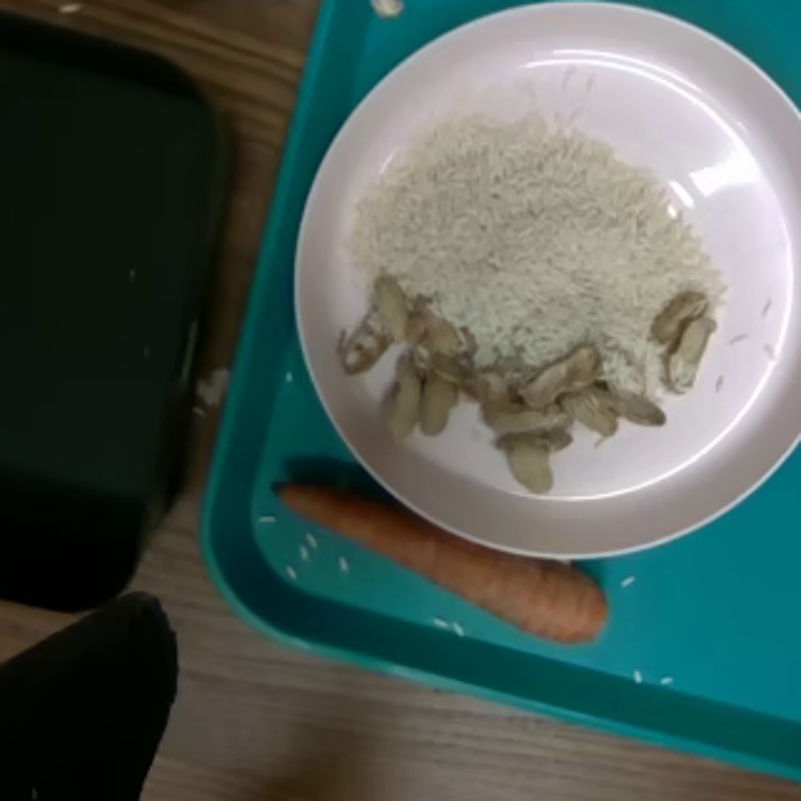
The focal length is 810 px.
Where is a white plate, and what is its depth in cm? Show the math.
Location: (605, 66)
Edge pixels: (376, 476), (770, 83)
Size in pixels = sqrt((770 - 376)^2 + (476 - 83)^2) = 556 px
Actual size ≈ 18.7 cm
Depth = focal length * actual size / size in pixels = 810 * 18.7 / 556 = 27.2 cm
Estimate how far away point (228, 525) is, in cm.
29.9
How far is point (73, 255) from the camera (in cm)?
28.5
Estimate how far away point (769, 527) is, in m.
0.309
